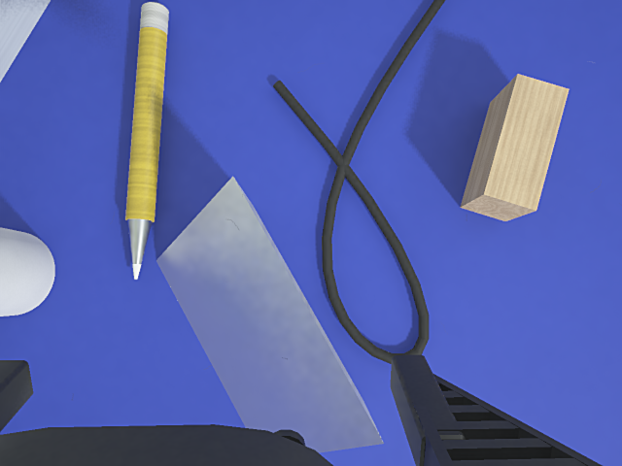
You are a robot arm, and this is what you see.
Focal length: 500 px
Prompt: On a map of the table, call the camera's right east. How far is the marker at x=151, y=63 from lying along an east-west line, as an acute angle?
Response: around 88°

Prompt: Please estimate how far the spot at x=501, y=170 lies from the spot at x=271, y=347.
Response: around 13.2 centimeters

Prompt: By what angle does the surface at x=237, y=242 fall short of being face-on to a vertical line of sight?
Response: around 50°

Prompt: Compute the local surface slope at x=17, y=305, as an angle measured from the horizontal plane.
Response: around 90°

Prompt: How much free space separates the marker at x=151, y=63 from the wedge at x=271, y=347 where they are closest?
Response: around 0.7 centimeters

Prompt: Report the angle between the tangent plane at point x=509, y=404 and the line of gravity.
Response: around 90°

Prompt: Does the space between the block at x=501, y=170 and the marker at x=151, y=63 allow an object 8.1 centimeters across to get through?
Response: yes

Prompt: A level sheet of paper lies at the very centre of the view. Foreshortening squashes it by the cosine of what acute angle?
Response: around 7°

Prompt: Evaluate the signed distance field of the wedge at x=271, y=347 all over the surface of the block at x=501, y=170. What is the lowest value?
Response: around 9.5 centimeters

